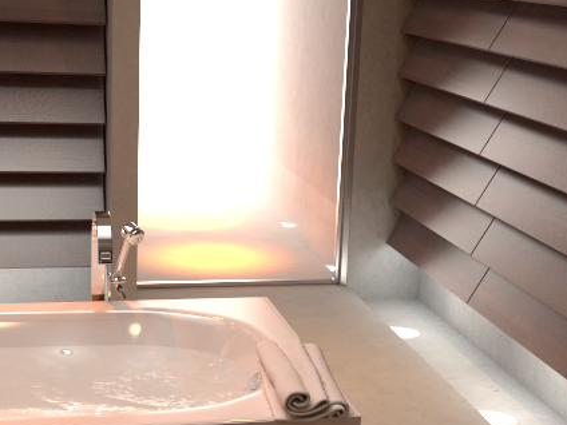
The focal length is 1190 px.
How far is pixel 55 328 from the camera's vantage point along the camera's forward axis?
3.11 meters

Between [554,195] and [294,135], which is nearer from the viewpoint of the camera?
[554,195]

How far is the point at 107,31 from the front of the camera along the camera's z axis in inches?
180

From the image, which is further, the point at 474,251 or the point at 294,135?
the point at 294,135

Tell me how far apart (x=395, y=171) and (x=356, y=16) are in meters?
0.71

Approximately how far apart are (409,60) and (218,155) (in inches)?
36.3

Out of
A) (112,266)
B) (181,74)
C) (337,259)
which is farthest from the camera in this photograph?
(337,259)

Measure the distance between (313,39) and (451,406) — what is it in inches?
74.4

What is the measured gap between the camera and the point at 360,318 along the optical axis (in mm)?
4872

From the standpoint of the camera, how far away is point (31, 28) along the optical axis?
4.58 m

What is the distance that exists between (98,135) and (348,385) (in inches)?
57.0

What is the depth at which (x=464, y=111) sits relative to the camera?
462 centimetres

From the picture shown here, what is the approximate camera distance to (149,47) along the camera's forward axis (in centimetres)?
497

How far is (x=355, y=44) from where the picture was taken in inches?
202

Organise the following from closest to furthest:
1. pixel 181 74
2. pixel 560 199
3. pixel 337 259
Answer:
pixel 560 199 < pixel 181 74 < pixel 337 259

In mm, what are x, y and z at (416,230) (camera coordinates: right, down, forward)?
(580, 79, 5147)

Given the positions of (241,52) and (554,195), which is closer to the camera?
(554,195)

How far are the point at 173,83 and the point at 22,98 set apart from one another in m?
0.70

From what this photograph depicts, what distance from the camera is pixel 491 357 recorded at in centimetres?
465

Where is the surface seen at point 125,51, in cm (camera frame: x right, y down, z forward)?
(-58, -59, 442)

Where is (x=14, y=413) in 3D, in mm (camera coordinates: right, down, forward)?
(-595, 446, 2637)

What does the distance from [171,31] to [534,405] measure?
84.1 inches

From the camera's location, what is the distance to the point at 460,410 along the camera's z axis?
12.8 ft
